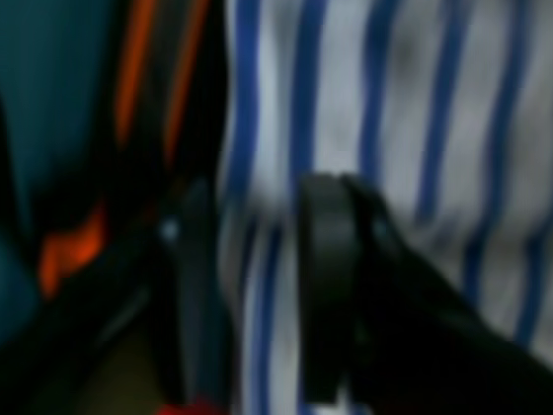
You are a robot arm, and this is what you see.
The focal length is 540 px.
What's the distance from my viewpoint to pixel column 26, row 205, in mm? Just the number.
170
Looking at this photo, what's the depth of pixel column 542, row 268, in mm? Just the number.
156
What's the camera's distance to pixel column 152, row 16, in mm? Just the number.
156
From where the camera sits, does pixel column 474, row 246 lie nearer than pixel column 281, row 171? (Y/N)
N.
